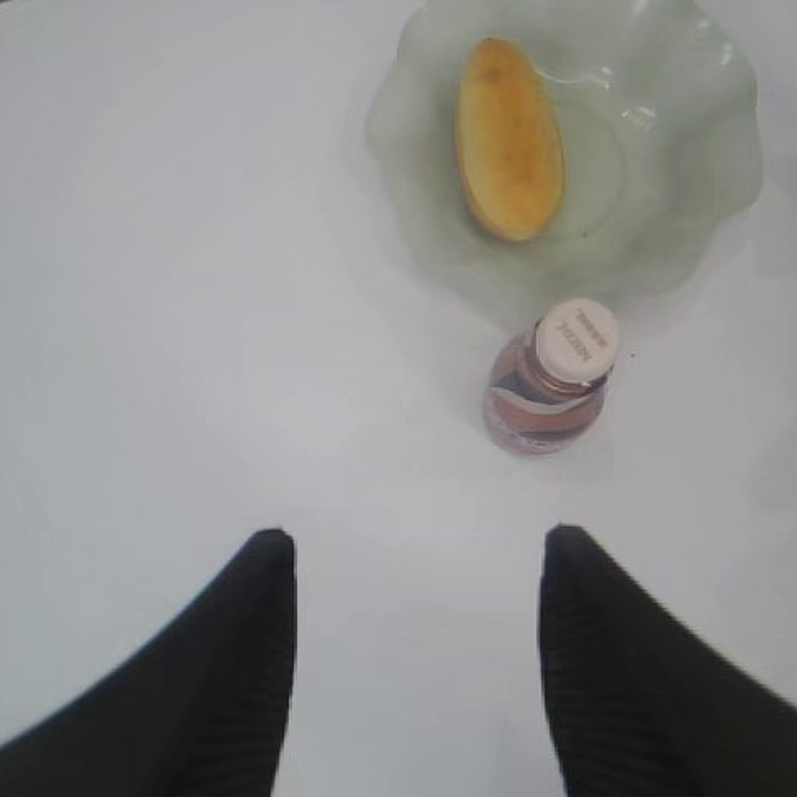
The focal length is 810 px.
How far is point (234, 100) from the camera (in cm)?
52.6
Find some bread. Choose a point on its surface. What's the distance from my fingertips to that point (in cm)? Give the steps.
Where the fingertips would meet: at (418, 586), depth: about 12.0 cm
Bread: at (507, 136), depth: about 44.4 cm
Ahead = object depth - fingertip depth = 44.4 - 12.0 = 32.4 cm
Right of the fingertips: about 5.4 cm
Down from the fingertips: about -15.9 cm
Straight-line distance = sqrt(ahead^2 + right^2 + down^2) = sqrt(32.4^2 + 5.4^2 + (-15.9)^2) = 36.5 cm
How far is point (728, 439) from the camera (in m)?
0.47
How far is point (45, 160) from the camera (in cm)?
52.1
